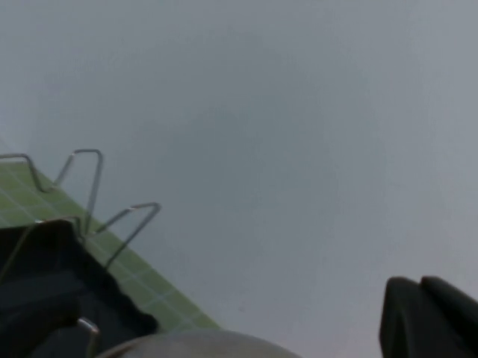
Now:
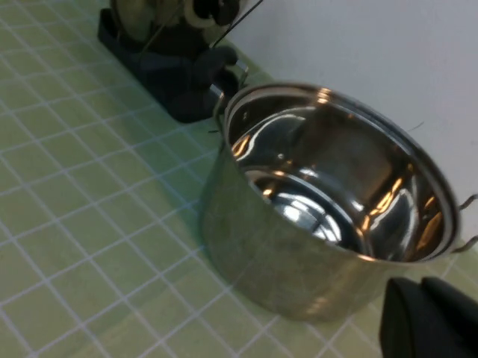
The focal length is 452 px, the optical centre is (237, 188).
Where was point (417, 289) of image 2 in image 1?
on the gripper
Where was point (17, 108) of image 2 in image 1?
out of view
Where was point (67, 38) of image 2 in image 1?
out of view
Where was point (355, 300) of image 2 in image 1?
out of view
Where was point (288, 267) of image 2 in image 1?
out of view
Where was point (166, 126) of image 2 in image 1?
out of view
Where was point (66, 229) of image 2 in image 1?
out of view
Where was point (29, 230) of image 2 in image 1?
out of view
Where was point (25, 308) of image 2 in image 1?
out of view
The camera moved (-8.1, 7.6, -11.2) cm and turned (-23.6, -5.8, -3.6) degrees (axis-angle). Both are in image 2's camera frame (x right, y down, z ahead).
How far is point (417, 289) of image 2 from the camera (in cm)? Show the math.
In image 1: it moves with the camera, so can't triangulate
Estimated depth ≈ 10.6 cm
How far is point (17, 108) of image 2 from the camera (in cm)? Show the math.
In image 1: out of view, so can't triangulate
Estimated depth ≈ 48.1 cm
